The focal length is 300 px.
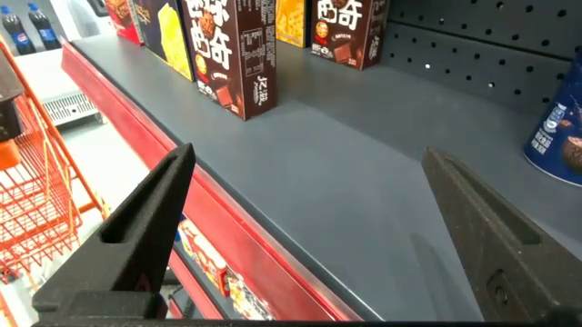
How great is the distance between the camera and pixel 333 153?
0.268 meters
